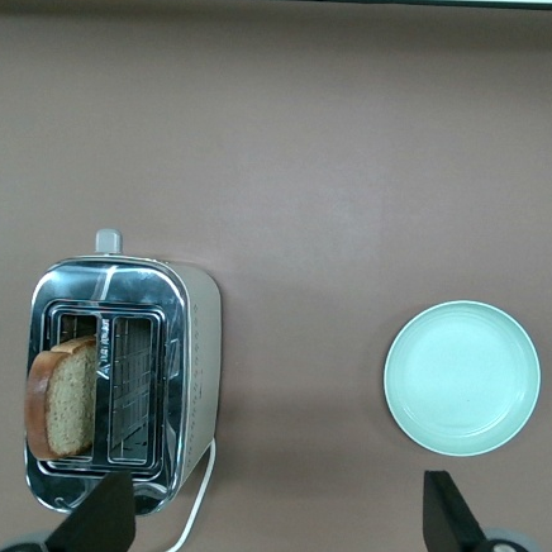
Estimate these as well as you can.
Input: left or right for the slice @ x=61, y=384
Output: Left, I think.
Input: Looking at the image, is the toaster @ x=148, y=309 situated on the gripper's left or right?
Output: Left, that's it.
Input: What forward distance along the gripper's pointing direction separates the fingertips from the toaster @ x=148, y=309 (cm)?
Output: I'd say 29.7 cm.
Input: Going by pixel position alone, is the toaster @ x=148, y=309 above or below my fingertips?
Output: In the picture, the toaster @ x=148, y=309 is above the fingertips.
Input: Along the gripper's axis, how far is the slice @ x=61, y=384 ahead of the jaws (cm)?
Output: Close to 26.5 cm.
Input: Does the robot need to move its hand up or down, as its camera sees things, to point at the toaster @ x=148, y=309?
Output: In the picture, up.
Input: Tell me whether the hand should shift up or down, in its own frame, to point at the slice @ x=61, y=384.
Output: You'd move down.
